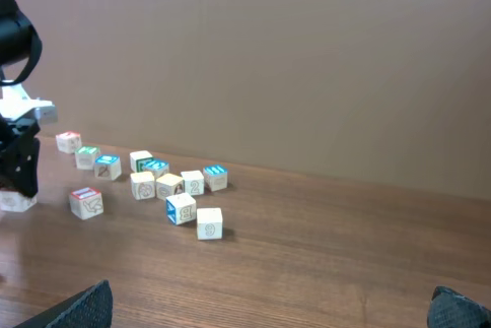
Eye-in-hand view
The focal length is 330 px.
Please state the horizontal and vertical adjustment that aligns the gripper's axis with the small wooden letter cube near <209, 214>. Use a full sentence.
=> The gripper should go 7.9 centimeters to the left and 14.0 centimeters down.
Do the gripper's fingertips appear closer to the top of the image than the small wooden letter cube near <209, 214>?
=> No.
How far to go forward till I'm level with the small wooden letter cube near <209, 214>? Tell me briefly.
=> 29.0 centimeters ahead.
